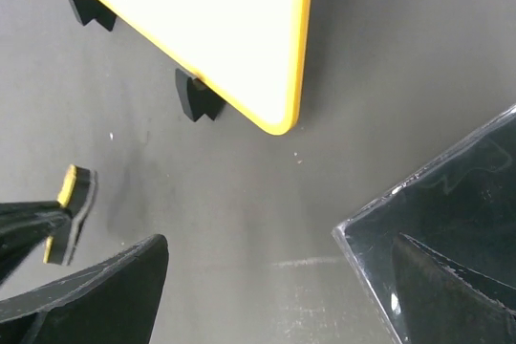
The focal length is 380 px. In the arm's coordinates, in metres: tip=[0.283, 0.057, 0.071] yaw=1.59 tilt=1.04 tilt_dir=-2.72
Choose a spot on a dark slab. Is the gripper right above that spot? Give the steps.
Dark slab: pixel (499, 199)
Spot straight below the gripper: (341, 233)
Error right in the image ≈ 0.074 m
Error up in the image ≈ 0.018 m
Image right, in the arm's axes = (cos(yaw), sin(yaw)) = (cos(1.59), sin(1.59)) = (-0.019, 1.000)
Image up, in the arm's axes = (-sin(yaw), cos(yaw)) = (-1.000, -0.019)
Move = error right · image right + error up · image up = 0.074 · (-0.019, 1.000) + 0.018 · (-1.000, -0.019) = (-0.019, 0.074) m
New position = tip + move = (0.283, 0.057) + (-0.019, 0.074) = (0.264, 0.131) m
Distance to move = √((-0.019)² + 0.074²) = 0.076 m
Lined up (within 0.02 m)? 0.076 ≥ 0.02, so no
